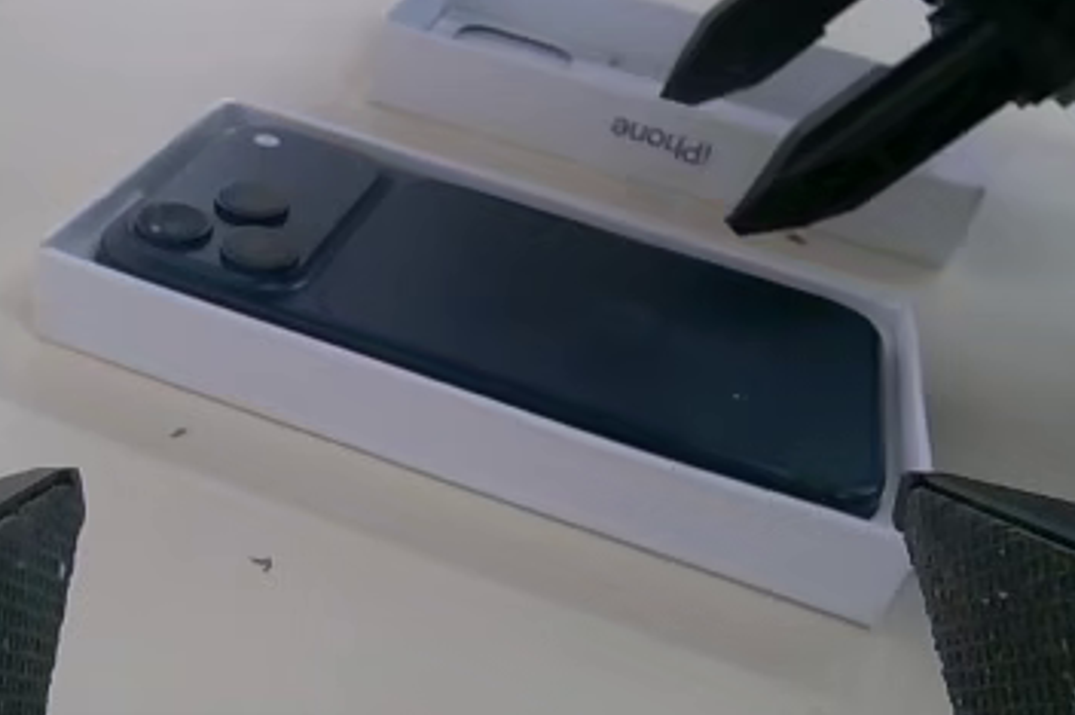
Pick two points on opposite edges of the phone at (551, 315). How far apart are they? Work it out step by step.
True size: about 15.5 cm
Endpoints: (157, 187), (883, 423)
Size in pixels = sqrt((883 - 157)^2 + (423 - 187)^2) = 763 px
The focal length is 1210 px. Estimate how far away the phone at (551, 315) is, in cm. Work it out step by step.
Depth = focal length * true size / size in pixels = 1210 * 15.5 / 763 = 24.6 cm
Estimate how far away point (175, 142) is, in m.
0.271
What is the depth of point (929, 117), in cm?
29.1
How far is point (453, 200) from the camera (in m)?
0.281
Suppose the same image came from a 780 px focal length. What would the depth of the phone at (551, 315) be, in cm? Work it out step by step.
Depth = focal length * true size / size in pixels = 780 * 15.5 / 763 = 15.8 cm
